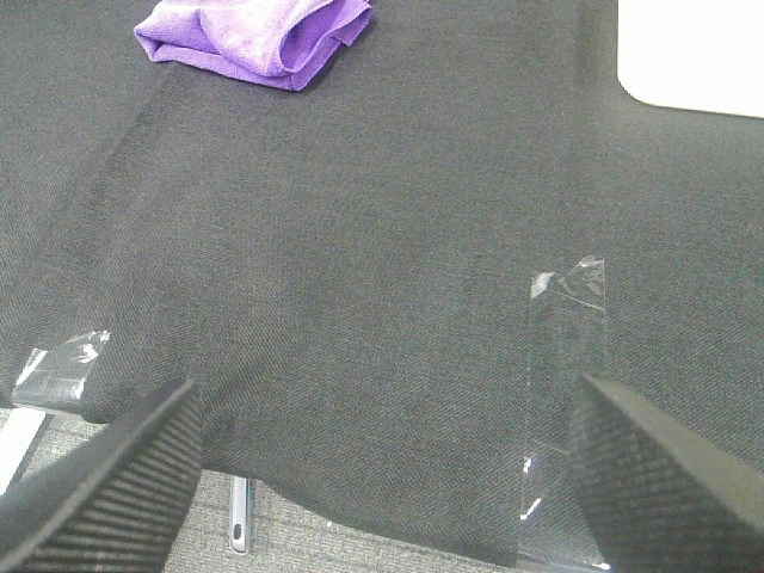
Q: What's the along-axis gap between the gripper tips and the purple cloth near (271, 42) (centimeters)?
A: 39.6 cm
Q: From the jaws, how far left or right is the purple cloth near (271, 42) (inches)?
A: Left: 3.0 in
